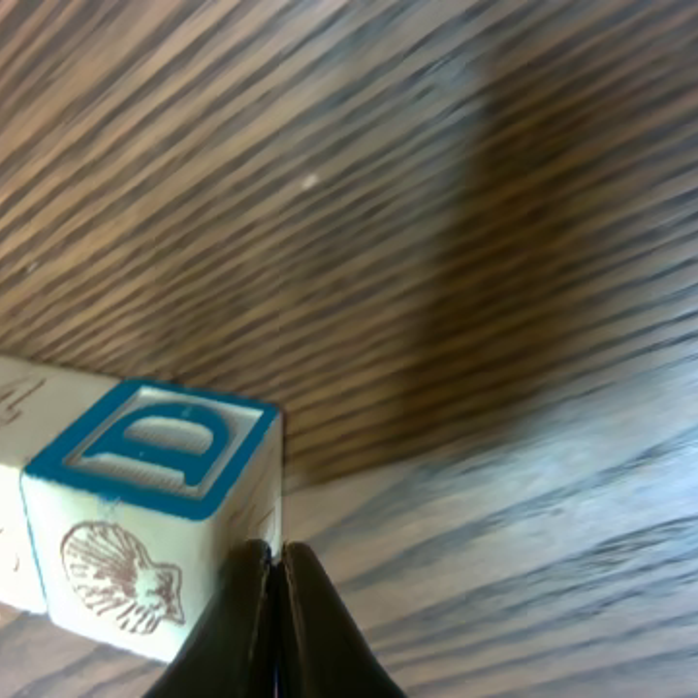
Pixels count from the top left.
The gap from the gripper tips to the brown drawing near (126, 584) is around 0.021 metres.
